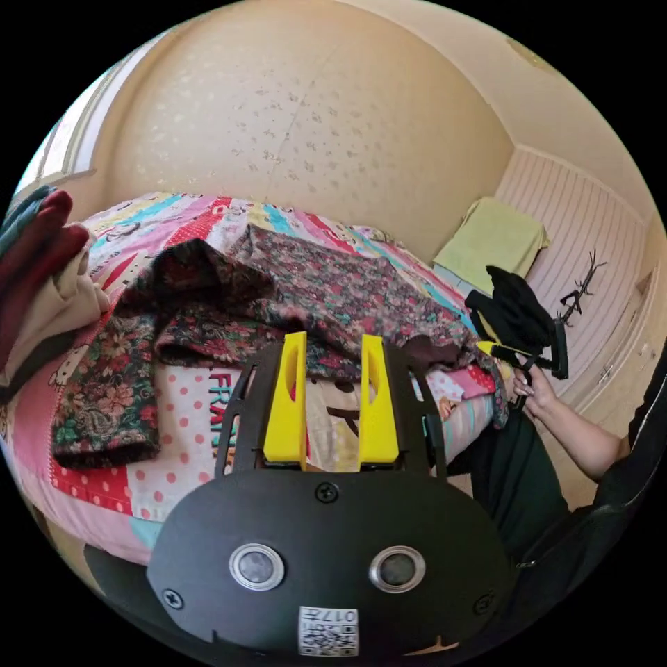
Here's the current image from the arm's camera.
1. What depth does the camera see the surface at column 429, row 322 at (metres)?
approximately 0.577 metres
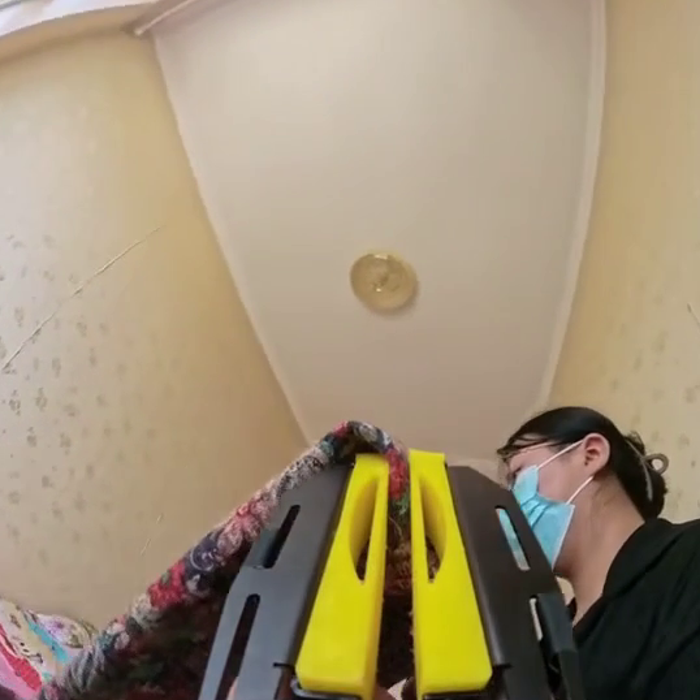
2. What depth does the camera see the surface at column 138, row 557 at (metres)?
approximately 2.028 metres
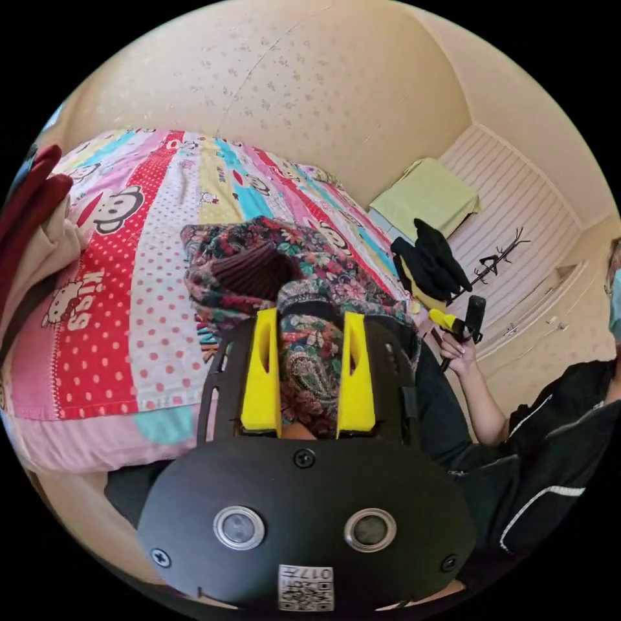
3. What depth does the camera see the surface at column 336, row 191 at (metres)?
approximately 1.461 metres
